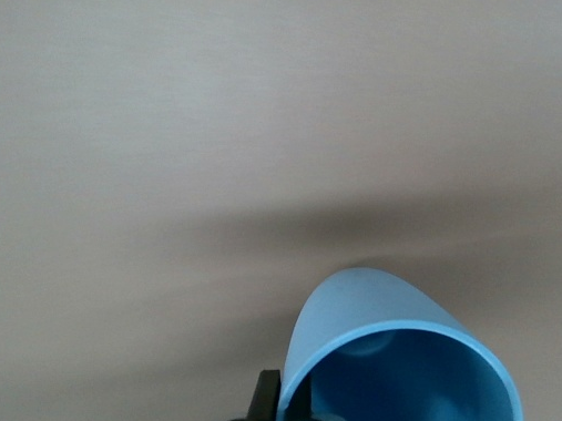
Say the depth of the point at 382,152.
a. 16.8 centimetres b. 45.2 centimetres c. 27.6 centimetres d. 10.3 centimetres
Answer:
c
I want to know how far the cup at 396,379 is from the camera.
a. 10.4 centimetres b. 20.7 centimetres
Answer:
b
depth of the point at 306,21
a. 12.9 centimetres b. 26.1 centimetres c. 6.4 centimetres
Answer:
b
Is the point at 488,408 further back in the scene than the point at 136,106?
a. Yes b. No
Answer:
b
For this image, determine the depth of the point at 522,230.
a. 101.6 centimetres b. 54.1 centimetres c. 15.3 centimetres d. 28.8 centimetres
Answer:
d
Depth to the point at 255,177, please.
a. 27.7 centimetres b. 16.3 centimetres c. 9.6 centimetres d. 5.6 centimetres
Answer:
a
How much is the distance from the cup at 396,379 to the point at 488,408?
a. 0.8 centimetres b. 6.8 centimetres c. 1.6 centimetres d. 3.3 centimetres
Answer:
b
